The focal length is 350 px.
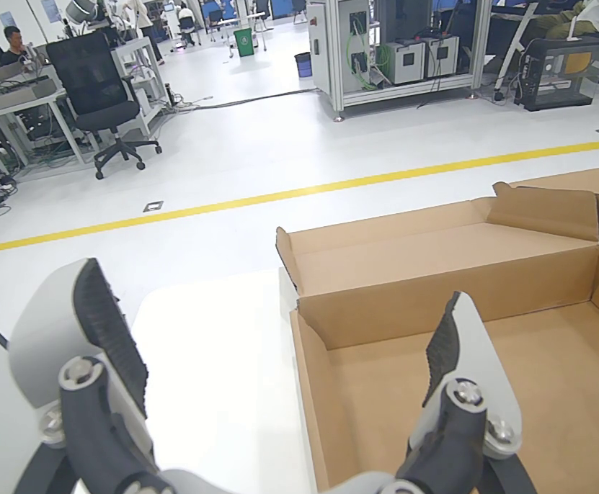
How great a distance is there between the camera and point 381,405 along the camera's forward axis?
303 mm

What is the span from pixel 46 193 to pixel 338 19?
2.712 m

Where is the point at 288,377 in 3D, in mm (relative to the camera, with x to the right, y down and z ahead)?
(-11, 139, 357)

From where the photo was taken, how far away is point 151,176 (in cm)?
268.1

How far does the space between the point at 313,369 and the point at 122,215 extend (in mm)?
2313

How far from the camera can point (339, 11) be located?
8.864 ft

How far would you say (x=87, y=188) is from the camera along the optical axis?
8.807ft

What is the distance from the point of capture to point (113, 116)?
2700mm

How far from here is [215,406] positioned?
333mm

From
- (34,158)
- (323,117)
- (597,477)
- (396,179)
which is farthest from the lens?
(34,158)

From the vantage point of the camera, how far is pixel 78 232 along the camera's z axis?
2.133 metres

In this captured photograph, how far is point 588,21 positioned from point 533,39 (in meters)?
0.542

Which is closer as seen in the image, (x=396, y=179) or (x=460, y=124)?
(x=396, y=179)

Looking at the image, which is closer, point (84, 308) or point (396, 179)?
point (84, 308)

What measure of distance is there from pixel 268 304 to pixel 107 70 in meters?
3.120

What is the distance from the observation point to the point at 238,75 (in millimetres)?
4640

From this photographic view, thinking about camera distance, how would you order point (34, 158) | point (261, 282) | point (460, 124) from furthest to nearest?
1. point (34, 158)
2. point (460, 124)
3. point (261, 282)

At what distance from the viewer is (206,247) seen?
5.941 feet

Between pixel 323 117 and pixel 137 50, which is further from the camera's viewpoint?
pixel 137 50

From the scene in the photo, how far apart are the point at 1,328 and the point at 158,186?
137.5 cm

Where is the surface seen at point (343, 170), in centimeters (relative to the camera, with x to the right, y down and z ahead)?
(28.2, -49.4, 231.1)

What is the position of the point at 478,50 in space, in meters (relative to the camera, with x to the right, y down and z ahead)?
(1.426, -1.568, 2.911)

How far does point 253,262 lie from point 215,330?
1248mm
